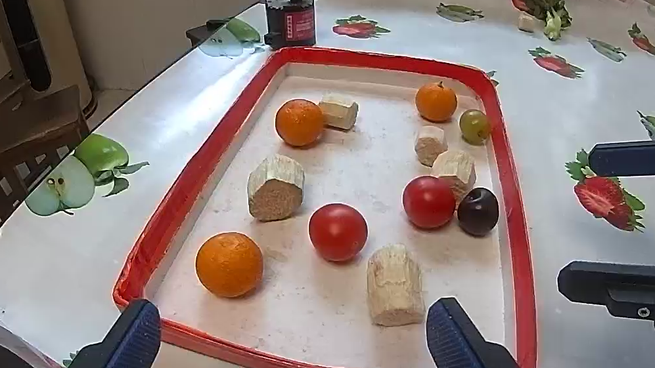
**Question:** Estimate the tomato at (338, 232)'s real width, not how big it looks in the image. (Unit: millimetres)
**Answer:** 32 mm wide.

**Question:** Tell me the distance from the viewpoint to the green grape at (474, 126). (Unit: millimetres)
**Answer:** The green grape at (474, 126) sits about 291 mm away.

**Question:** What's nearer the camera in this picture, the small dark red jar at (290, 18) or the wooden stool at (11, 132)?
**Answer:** The small dark red jar, it seems.

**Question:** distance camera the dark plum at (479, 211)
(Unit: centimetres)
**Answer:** I'd estimate 22.2 cm.

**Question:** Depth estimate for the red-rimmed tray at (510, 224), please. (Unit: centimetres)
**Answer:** It's about 21.9 cm away.

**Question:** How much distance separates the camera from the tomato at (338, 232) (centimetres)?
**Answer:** About 21.1 cm.

